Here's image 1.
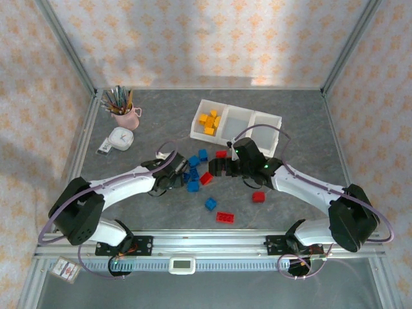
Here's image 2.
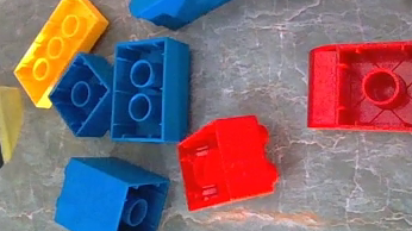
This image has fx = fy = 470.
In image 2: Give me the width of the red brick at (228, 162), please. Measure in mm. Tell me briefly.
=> About 32 millimetres.
